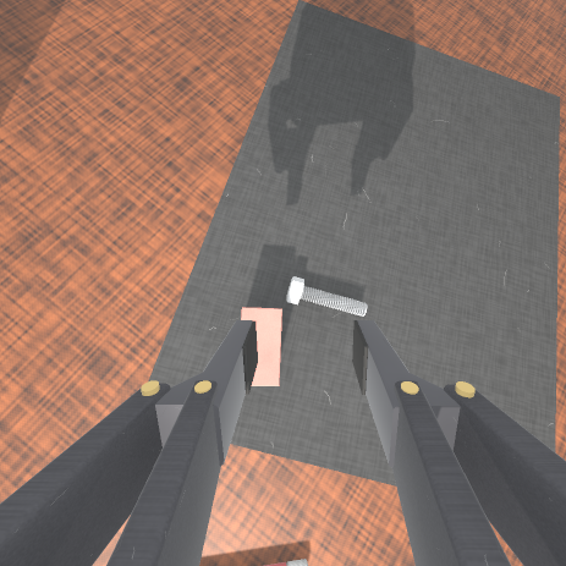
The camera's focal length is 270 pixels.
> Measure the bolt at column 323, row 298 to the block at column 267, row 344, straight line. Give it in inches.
approx. 2.4 inches
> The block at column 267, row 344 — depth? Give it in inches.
approx. 7.0 inches
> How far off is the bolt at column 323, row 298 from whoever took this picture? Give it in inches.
approx. 8.4 inches
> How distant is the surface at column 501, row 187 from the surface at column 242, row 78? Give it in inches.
approx. 11.4 inches
